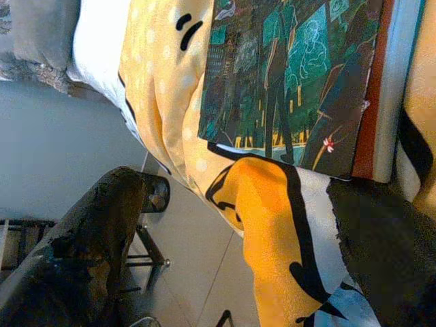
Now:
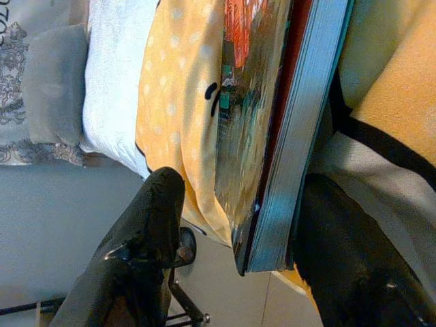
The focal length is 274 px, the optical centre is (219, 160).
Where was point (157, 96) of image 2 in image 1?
[143, 22]
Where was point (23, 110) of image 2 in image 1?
[9, 19]
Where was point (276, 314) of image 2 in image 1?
[230, 270]
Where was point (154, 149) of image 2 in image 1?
[133, 79]
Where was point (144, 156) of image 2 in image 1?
[124, 87]
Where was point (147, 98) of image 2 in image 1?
[133, 23]
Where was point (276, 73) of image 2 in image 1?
out of view
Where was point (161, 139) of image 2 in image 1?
[139, 69]
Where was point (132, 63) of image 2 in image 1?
out of view
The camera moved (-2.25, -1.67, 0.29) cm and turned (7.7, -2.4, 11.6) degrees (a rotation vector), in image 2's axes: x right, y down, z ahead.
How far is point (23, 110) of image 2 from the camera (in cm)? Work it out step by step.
Same point in image 1: (9, 19)
Lens distortion: small
Without the rotation = (9, 19) rotated by (-7.7, 2.4, -11.6) degrees = (17, 106)
Parallax in x = 17 - 23 = -6 px, too small to triangulate
Depth ≈ 102.1 cm
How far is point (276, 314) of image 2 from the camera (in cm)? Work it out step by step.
Same point in image 1: (230, 270)
Lens distortion: small
Without the rotation = (230, 270) rotated by (-7.7, 2.4, -11.6) degrees = (270, 310)
Parallax in x = 270 - 276 = -6 px, too small to triangulate
Depth ≈ 93.1 cm
